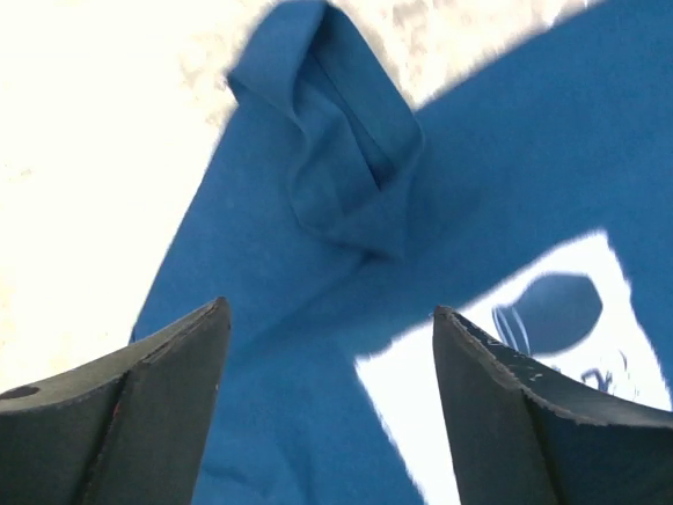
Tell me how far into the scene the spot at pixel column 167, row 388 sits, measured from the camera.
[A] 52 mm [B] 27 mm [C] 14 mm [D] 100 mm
[D] 100 mm
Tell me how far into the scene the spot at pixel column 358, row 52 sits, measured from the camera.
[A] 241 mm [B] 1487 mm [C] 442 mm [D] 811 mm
[A] 241 mm
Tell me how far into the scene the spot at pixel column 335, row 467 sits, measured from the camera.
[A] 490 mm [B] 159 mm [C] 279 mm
[C] 279 mm
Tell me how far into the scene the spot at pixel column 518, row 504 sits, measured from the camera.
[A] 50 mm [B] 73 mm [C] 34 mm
[B] 73 mm
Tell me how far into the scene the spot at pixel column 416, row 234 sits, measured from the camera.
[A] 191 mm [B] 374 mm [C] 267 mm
[C] 267 mm
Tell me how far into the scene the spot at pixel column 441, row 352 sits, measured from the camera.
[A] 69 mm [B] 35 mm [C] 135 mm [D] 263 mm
[C] 135 mm
